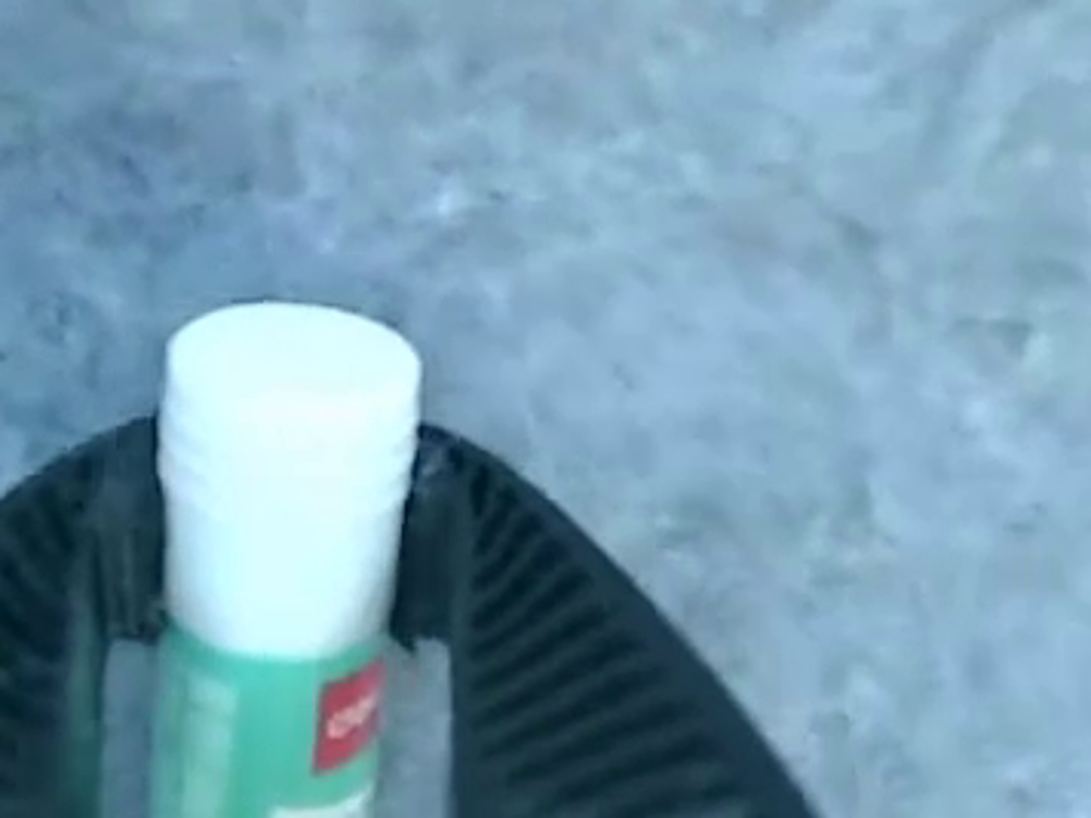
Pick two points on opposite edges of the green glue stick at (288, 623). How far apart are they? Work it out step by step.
True size ≈ 1.8 cm
Endpoints: (170, 620), (385, 626)
Size in the image = √((385 - 170)² + (626 - 620)²) = 215 px
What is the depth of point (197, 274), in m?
0.117
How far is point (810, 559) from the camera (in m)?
0.124
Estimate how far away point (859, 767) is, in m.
0.131
